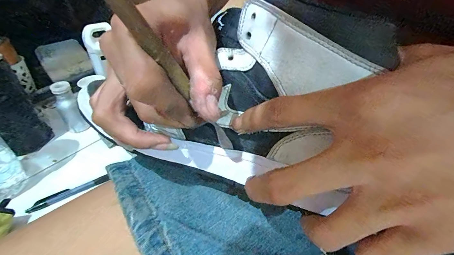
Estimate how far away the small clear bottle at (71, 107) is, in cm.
50.0
